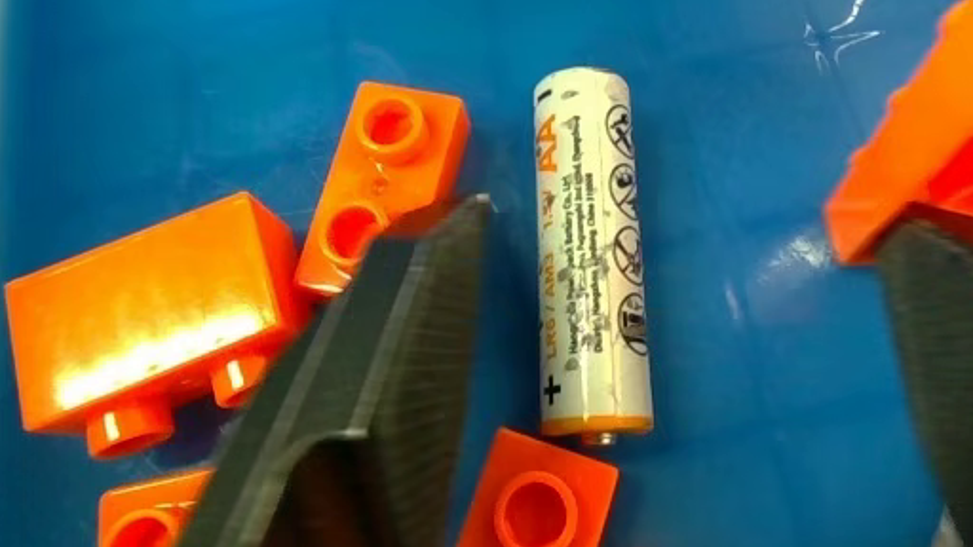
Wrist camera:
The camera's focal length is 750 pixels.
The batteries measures 14 mm across.
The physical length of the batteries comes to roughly 53 mm.
